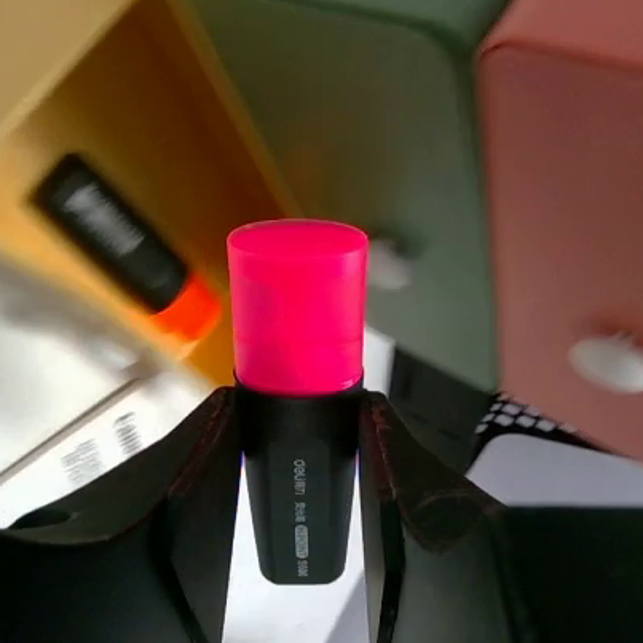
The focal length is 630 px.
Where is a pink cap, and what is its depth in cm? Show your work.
Pixel: (299, 383)
Endpoints: (297, 220), (297, 394)
Span in pixels = 394 - 220 = 174 px
True span ≈ 3.4 cm
Depth = focal length · true span / span in pixels = 630 · 3.4 / 174 = 12.3 cm
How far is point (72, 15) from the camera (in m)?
0.142
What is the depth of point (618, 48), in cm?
9.2
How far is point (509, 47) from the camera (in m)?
0.100
